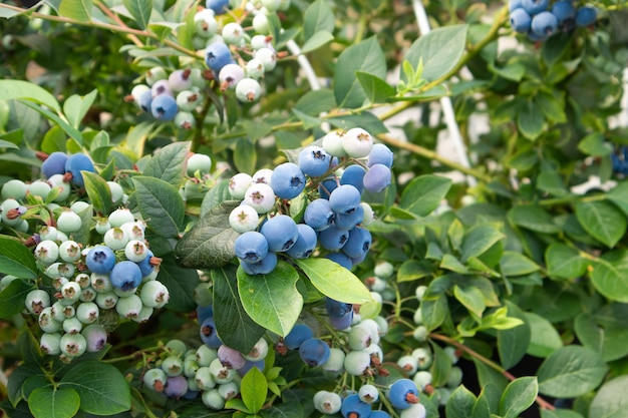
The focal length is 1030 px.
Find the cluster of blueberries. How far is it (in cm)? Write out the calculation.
Location: (323, 205)
Endpoints: (235, 250), (391, 153)
Size in the image = sqrt((391 - 235)^2 + (250 - 153)^2) = 184 px
True size: about 8.2 cm
Depth = focal length * true size / size in the image = 1030 * 8.2 / 184 = 45.9 cm
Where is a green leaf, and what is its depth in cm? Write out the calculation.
Location: (233, 312)
Endpoints: (218, 268), (246, 352)
Size in the image = sqrt((246 - 218)^2 + (352 - 268)^2) = 89 px
True size: about 4.2 cm
Depth = focal length * true size / size in the image = 1030 * 4.2 / 89 = 48.6 cm
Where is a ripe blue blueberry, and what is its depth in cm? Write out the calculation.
Location: (280, 233)
Endpoints: (276, 216), (284, 251)
Size in the image = sqrt((284 - 276)^2 + (251 - 216)^2) = 36 px
True size: about 1.6 cm
Depth = focal length * true size / size in the image = 1030 * 1.6 / 36 = 45.8 cm
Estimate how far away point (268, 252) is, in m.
0.453
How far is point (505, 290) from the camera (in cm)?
67.4
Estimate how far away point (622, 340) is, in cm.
70.1
